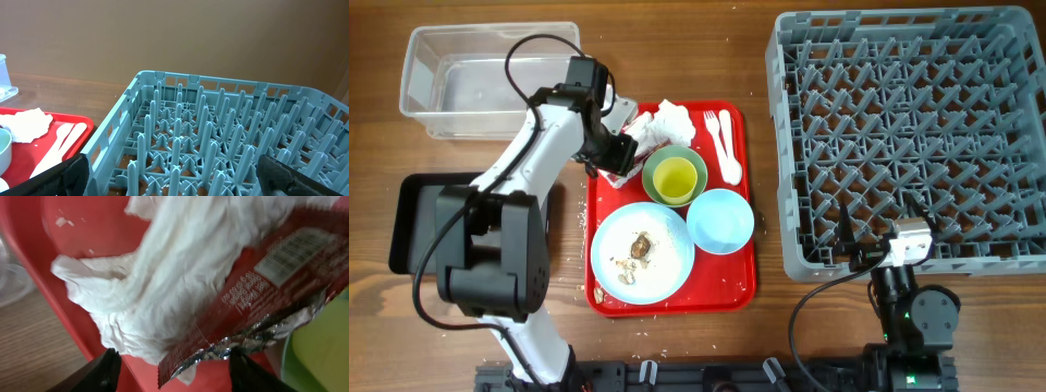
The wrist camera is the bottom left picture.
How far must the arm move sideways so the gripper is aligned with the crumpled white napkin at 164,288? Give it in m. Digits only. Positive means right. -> -0.006
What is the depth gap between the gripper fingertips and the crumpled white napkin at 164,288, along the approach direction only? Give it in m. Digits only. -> 0.034
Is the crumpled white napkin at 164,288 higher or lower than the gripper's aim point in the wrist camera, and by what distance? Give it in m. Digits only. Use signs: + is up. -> +0.025
